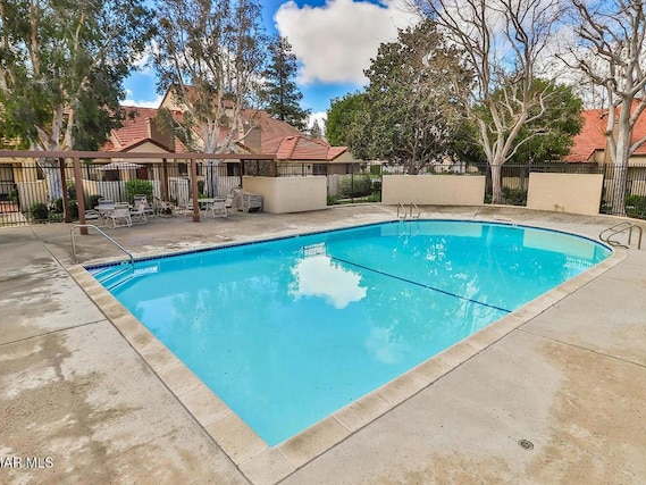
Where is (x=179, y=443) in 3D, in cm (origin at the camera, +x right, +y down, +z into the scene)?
(-101, 142, 276)

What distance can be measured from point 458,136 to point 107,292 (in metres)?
19.0

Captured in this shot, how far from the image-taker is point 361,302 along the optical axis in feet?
23.0

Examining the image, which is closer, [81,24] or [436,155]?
[81,24]

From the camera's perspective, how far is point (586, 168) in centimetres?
1814

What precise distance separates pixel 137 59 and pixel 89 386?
669 inches

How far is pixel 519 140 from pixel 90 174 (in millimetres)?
21390

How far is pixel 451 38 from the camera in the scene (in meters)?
16.3

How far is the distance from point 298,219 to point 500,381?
419 inches

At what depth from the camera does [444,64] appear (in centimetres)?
1705

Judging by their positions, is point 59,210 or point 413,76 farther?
point 413,76

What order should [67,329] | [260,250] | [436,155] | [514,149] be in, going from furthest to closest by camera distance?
[436,155]
[514,149]
[260,250]
[67,329]

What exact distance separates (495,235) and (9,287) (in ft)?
40.6

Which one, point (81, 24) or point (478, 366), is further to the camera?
point (81, 24)

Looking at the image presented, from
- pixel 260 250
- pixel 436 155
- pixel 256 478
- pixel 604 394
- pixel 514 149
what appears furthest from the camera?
pixel 436 155

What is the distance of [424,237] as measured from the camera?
1231cm

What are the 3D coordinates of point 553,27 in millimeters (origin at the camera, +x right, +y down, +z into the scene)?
(8834, -8222, 14563)

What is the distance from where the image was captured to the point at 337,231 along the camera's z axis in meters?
12.3

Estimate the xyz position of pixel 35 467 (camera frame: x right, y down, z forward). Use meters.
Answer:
(-1.85, 1.45, 2.55)

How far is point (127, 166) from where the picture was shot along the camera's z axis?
1687 centimetres

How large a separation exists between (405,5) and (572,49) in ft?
22.4

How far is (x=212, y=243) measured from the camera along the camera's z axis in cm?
975

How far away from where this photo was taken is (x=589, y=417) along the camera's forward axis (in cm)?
296
